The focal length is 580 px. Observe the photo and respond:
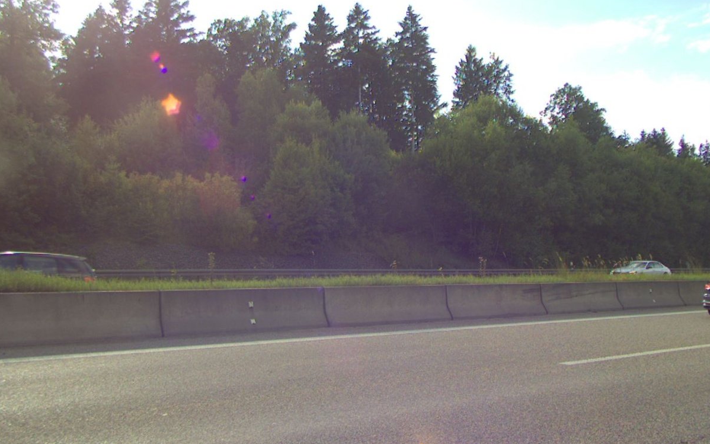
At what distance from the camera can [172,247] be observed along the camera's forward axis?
34.2 meters

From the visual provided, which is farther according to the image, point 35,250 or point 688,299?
point 35,250

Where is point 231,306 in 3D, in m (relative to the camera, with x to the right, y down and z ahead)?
(-2.38, 1.56, 10.94)

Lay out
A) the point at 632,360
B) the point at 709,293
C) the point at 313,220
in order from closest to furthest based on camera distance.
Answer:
the point at 632,360, the point at 709,293, the point at 313,220

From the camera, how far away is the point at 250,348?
869 cm

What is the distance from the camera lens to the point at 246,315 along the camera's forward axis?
10962mm

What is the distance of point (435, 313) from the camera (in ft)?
45.3

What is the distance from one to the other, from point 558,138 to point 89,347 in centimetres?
5365

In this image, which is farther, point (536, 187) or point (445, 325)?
point (536, 187)

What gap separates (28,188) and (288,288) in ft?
80.3

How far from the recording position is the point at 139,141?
5224cm

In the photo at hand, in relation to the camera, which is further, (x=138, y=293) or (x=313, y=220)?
(x=313, y=220)

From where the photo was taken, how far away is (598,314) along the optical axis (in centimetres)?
1516

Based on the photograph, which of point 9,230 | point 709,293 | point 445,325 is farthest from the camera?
point 9,230

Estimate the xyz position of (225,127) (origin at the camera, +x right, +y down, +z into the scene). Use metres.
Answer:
(-12.55, -8.79, 55.76)

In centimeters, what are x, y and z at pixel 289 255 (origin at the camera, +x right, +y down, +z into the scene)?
(-438, 215, 3853)

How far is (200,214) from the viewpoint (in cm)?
3623

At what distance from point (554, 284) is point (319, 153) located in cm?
2761

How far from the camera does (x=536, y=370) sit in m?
7.66

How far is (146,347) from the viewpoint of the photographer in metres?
8.34

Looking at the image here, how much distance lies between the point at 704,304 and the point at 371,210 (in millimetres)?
31631

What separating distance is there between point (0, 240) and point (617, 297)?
27.6m

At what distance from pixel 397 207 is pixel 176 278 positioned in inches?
1400
